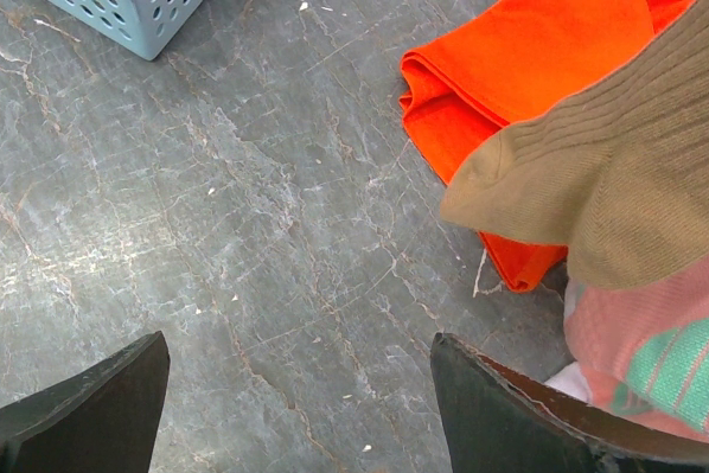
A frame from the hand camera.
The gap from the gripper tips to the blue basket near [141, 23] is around 10.0 inches.
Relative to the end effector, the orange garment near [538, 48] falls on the right.
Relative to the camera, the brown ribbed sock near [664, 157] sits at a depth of 6.2 inches.
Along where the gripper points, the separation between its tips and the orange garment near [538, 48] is 10.5 inches.
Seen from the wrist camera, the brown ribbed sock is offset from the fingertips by 4.5 inches to the right.
